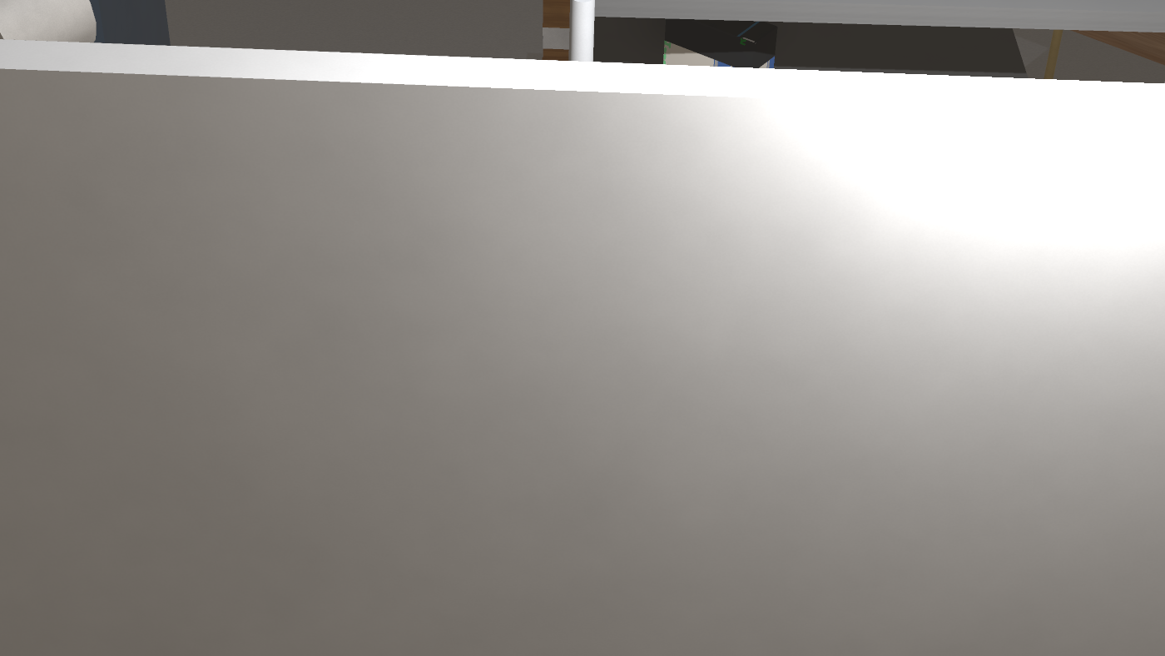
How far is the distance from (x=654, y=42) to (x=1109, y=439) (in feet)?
2.200

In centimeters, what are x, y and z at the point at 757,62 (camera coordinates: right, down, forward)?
(11.1, -16.7, 121.6)

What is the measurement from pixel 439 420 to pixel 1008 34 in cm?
75.9

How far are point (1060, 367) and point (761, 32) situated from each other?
20.35 inches

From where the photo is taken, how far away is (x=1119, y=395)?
0.748m

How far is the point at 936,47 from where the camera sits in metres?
1.369

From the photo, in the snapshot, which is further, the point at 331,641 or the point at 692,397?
the point at 331,641

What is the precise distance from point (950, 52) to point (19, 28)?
64.4 cm

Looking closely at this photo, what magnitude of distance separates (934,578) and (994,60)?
2.081ft

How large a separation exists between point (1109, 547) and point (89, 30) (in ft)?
2.733

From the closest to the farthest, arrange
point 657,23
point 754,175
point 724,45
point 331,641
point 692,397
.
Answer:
1. point 754,175
2. point 692,397
3. point 331,641
4. point 724,45
5. point 657,23

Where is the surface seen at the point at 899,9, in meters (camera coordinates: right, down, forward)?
(0.161, -0.162, 0.979)

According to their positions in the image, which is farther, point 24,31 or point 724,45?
point 24,31

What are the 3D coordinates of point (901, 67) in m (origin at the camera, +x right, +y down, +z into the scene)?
(0.223, -0.183, 1.348)

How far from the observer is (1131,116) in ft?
2.196

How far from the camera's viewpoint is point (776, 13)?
3.219ft

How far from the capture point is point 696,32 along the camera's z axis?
1224 mm

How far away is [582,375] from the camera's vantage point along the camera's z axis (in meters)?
0.751

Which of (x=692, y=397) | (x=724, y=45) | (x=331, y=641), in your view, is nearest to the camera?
(x=692, y=397)

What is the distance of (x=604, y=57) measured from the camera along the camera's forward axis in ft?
4.425

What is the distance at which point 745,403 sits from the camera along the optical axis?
75.7 cm

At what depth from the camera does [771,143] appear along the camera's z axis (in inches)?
26.83
